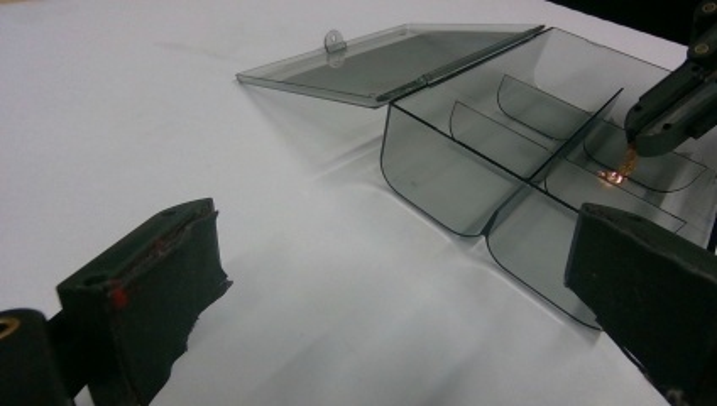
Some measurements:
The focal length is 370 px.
What depth does the camera see the spot at [450, 48] at, in millimeters? Reply in plain English.
317 mm from the camera.
Camera distance of the spot at [218, 327], in millimeters? Reply in plain English.
Close to 128 mm.
Need the closer of the spot at [27, 170] and the spot at [239, 359] to the camera. Reply in plain English.
The spot at [239, 359] sits closer.
does the camera sit more than 200 mm from the spot at [207, 271]
No
Quick one: the spot at [345, 244] nearer the lens than the spot at [310, 24]?
Yes
